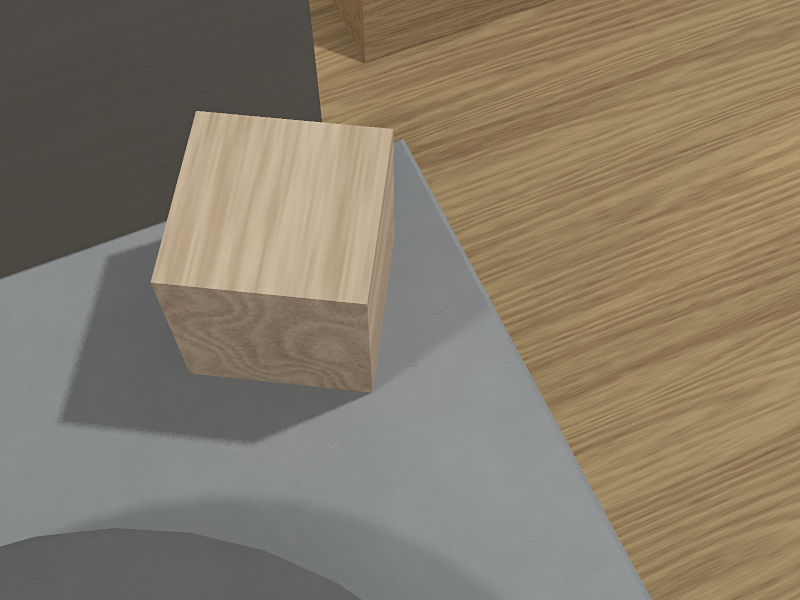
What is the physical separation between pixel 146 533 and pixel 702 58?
1.315m

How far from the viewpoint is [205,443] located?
30.0 centimetres

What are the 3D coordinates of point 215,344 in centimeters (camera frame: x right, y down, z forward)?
(-5.2, 1.2, 29.1)

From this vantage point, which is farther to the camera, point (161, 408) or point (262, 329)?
point (161, 408)

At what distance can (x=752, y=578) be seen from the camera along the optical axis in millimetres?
1084

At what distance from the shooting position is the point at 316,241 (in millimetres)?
268

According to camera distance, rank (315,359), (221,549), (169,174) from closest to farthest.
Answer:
(221,549), (315,359), (169,174)

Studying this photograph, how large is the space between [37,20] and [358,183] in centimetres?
20.9

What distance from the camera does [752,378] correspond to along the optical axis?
119.3cm

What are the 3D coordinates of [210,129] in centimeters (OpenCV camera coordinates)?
(-5.2, -4.7, 28.5)

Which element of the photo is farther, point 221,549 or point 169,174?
point 169,174

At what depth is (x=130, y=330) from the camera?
12.51 inches

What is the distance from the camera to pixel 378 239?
274 millimetres

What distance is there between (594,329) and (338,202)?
3.225ft

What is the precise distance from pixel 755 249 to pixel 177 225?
112.2cm

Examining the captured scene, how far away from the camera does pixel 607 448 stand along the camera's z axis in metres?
1.152

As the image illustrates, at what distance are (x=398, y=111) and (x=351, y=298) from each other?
1147 mm

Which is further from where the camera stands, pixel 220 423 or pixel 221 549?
pixel 220 423

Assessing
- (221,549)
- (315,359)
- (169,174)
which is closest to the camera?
(221,549)

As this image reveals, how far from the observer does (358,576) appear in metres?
0.282

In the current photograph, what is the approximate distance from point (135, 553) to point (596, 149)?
1.164 meters

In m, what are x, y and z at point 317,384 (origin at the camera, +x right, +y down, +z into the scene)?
(-0.024, 0.025, 0.307)

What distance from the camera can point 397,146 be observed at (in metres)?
0.351
